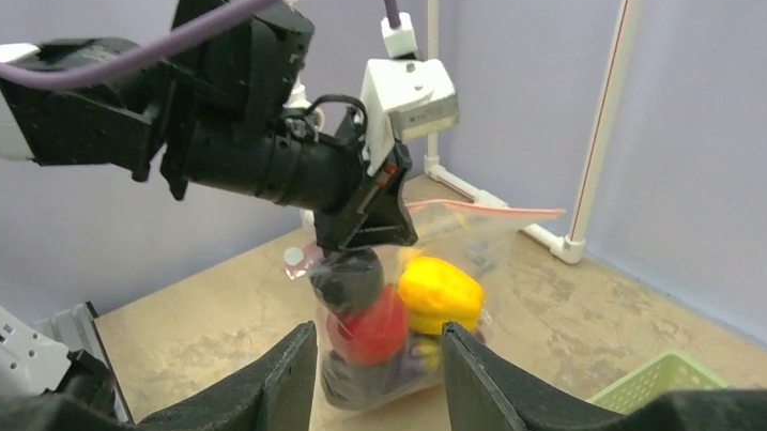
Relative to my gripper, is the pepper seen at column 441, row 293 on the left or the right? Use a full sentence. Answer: The pepper seen at column 441, row 293 lies to the gripper's right.
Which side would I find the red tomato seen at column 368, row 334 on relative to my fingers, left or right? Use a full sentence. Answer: The lateral correction needed for the red tomato seen at column 368, row 334 is to the left.
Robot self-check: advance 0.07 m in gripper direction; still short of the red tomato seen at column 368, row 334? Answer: Yep.
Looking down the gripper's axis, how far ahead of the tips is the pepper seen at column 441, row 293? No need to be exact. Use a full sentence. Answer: The approach depth from the fingertips to the pepper seen at column 441, row 293 is about 0.21 m.
